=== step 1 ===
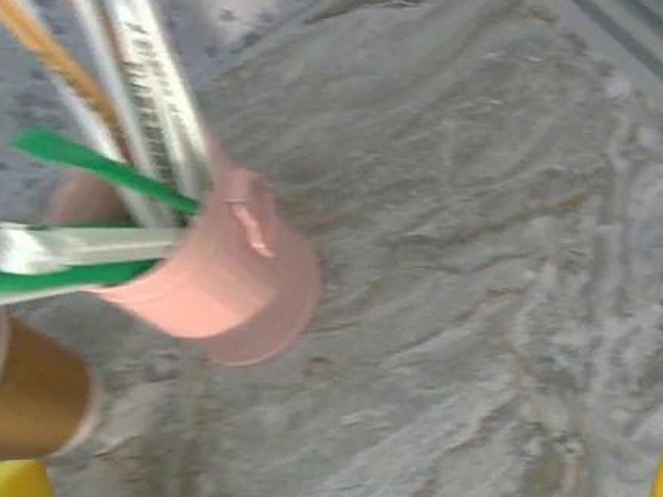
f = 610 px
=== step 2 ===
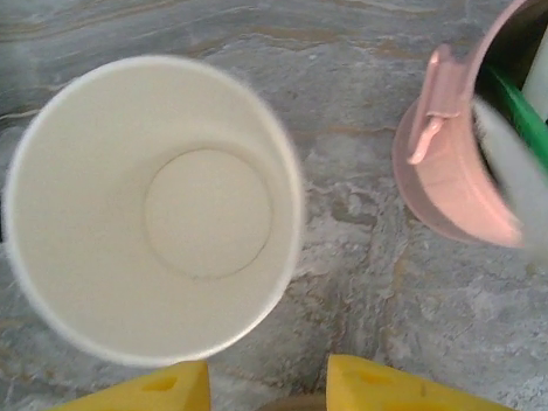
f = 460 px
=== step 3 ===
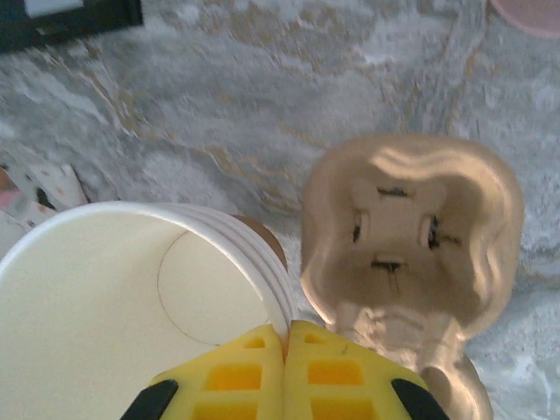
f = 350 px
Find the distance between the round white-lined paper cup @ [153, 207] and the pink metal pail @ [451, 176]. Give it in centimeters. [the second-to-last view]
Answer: 15.1
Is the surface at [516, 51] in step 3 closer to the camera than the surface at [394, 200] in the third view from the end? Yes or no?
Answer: yes
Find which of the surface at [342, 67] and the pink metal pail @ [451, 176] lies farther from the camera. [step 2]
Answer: surface at [342, 67]
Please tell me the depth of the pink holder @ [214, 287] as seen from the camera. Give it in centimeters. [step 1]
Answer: 28.2
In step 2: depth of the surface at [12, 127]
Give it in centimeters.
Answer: 26.6
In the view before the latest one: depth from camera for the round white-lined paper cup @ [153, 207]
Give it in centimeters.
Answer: 24.4
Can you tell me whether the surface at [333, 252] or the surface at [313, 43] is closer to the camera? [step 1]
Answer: surface at [333, 252]
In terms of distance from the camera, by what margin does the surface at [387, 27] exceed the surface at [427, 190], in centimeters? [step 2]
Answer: 5.4
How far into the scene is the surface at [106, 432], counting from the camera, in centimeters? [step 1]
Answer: 37.0
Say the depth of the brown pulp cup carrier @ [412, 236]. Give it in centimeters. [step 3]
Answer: 21.4
